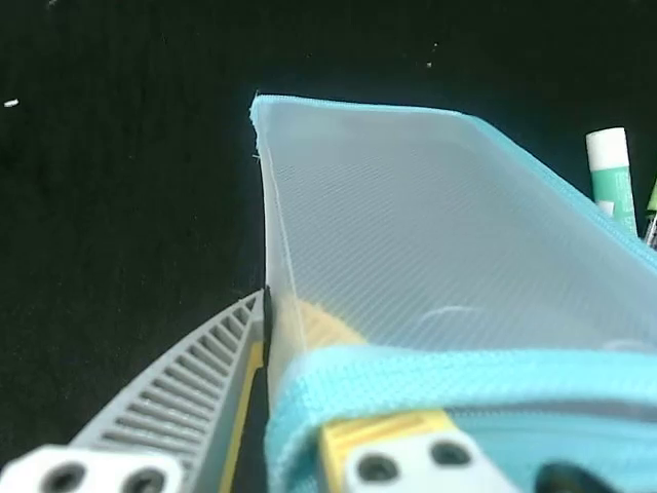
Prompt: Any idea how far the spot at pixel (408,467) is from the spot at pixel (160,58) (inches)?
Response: about 10.2 inches

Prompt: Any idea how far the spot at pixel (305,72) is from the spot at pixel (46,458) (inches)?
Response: about 9.5 inches

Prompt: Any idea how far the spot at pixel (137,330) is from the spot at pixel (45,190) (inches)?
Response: about 3.7 inches

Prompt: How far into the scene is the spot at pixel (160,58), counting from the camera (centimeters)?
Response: about 26.6 centimeters

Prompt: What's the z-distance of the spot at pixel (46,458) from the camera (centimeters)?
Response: about 7.0 centimeters

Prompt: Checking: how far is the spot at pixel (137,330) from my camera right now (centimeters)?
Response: about 26.2 centimeters

